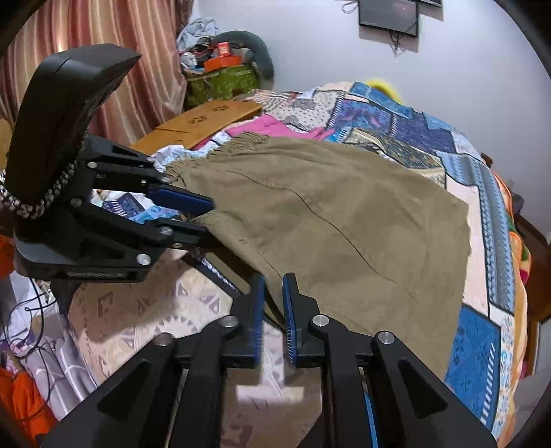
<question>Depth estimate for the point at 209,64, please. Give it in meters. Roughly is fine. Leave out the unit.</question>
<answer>1.17</answer>
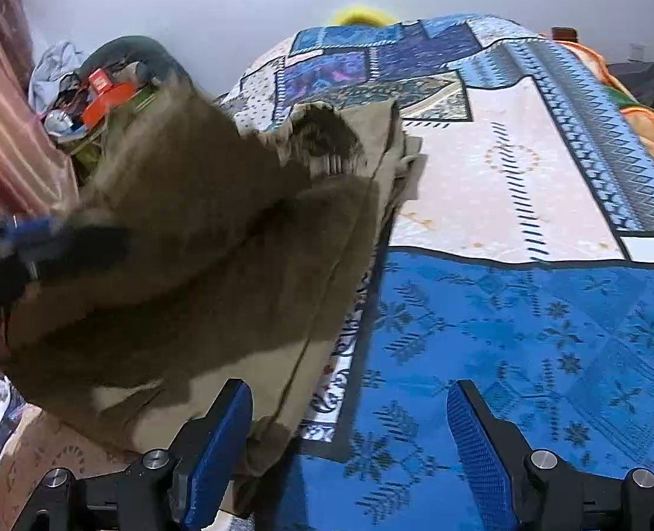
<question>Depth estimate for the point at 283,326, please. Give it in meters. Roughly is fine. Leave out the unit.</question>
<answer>0.16</answer>
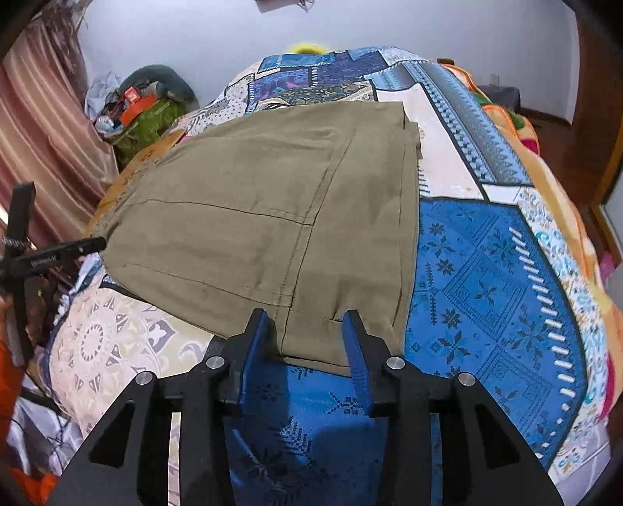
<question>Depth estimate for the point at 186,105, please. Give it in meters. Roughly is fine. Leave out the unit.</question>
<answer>1.41</answer>
